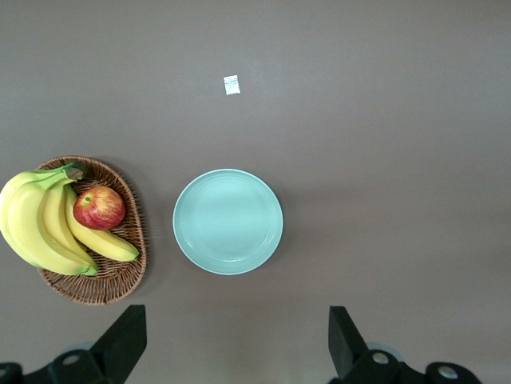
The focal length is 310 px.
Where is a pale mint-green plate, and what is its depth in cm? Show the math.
Location: (228, 221)
Endpoints: (189, 183), (266, 260)
Size in pixels = √((266 - 189)² + (260 - 183)²) = 109 px
Actual size ≈ 19.7 cm
Depth = focal length · actual size / size in pixels = 310 · 19.7 / 109 = 56.0 cm
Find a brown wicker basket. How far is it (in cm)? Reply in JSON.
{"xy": [104, 288], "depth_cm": 58.6}
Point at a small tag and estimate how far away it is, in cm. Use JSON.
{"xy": [231, 84], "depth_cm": 53.0}
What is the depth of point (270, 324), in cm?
62.6
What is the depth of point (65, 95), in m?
0.533
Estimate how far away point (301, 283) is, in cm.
60.8
